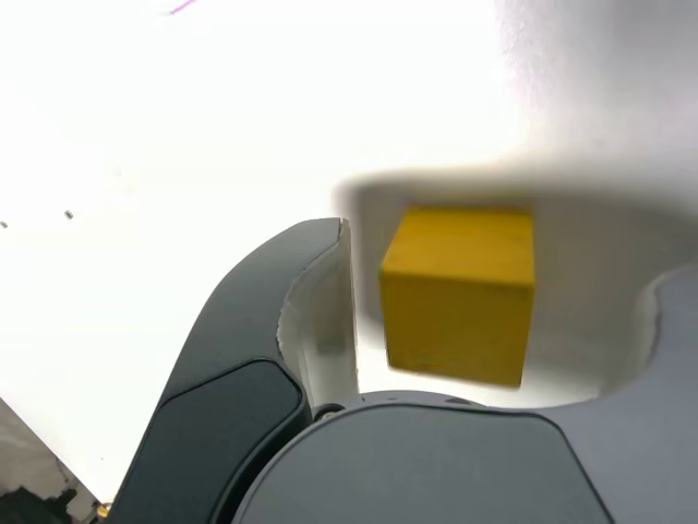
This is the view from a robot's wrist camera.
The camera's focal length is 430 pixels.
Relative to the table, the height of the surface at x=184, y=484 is 0.112 metres.
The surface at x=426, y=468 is 0.103 metres above the table.
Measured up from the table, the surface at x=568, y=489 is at 0.102 metres.
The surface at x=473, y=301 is 0.037 metres above the table.
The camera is 0.133 metres above the table.
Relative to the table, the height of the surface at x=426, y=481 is 0.105 metres.
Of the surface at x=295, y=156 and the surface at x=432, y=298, the surface at x=295, y=156 is lower.
